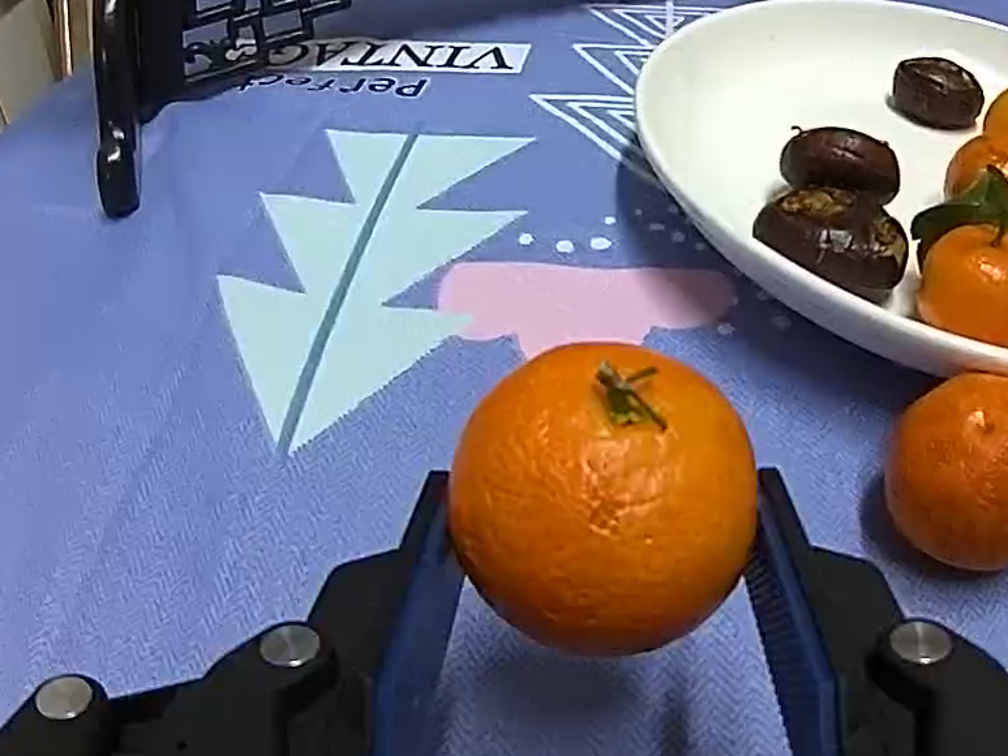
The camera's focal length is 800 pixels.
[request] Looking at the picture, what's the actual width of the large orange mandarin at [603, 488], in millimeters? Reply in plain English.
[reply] The large orange mandarin at [603, 488] measures 41mm across.
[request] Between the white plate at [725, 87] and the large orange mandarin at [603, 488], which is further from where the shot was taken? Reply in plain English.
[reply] Of the large orange mandarin at [603, 488] and the white plate at [725, 87], the more distant from the viewpoint is the white plate.
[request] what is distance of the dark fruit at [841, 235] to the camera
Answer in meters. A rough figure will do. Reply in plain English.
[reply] The dark fruit at [841, 235] is at a depth of 0.22m.
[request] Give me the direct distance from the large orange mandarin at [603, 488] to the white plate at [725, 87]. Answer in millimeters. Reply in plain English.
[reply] The Euclidean distance from the large orange mandarin at [603, 488] to the white plate at [725, 87] measures 254mm.
